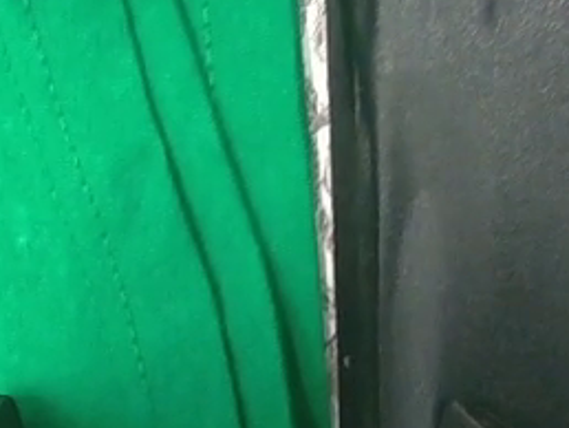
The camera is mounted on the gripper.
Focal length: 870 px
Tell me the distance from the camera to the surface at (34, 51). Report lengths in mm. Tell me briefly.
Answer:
140mm or so.
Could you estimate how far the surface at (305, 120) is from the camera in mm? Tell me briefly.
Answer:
It's about 141mm away.
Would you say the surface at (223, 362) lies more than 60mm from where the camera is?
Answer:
Yes.
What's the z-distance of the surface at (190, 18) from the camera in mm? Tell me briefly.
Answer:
Around 139mm.
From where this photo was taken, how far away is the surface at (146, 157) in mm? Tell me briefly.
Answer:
142mm or so.
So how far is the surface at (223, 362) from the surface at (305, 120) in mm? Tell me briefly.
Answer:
About 42mm apart.
